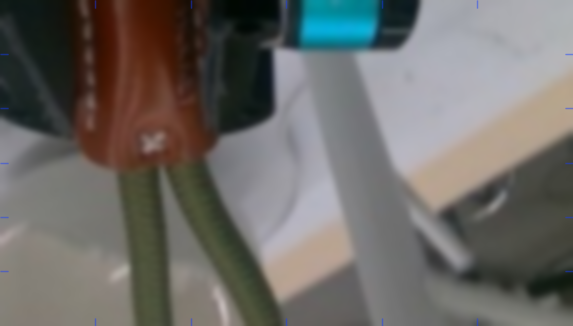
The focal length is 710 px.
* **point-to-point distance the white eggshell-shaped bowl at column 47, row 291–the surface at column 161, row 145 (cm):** 25.3
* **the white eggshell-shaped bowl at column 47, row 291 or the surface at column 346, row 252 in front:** white eggshell-shaped bowl at column 47, row 291
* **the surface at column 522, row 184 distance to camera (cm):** 162.2
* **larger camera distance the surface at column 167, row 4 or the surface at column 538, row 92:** surface at column 538, row 92
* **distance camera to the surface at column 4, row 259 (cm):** 31.8
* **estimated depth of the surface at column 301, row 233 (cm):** 43.6
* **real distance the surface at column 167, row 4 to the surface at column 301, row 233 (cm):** 34.7
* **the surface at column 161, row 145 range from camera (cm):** 11.3
